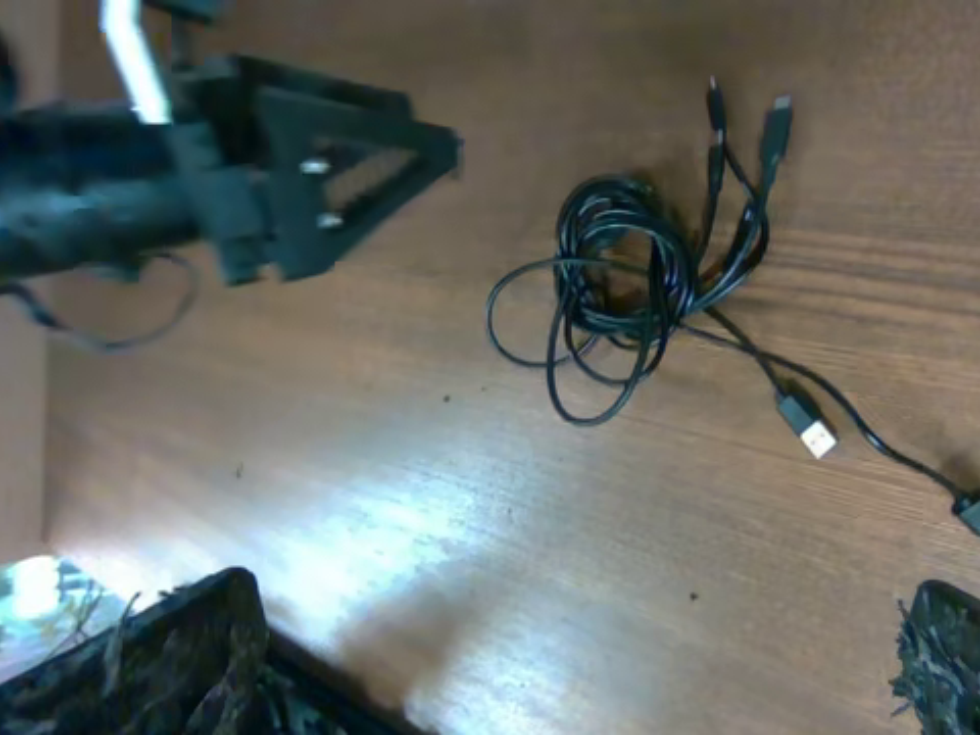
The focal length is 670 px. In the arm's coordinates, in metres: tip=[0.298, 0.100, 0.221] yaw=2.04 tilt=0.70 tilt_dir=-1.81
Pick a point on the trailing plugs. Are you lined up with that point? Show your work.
Trailing plugs: at (811, 433)
Spot straight below the gripper: (877, 449)
Offset right in the picture ≈ -0.027 m
Offset up in the picture ≈ 0.006 m
Picture right, in the arm's axes = (cos(yaw), sin(yaw)) = (cos(2.04), sin(2.04)) = (-0.452, 0.892)
Picture up, in the arm's axes = (-sin(yaw), cos(yaw)) = (-0.892, -0.452)
Move = offset right × picture right + offset up × picture up = -0.027 × (-0.452, 0.892) + 0.006 × (-0.892, -0.452) = (0.007, -0.027) m
Target = tip + move = (0.298, 0.100) + (0.007, -0.027) = (0.305, 0.073) m
Length of the move = √(0.007² + (-0.027)²) = 0.028 m
Lined up (within 0.02 m)? 0.028 ≥ 0.02, so no
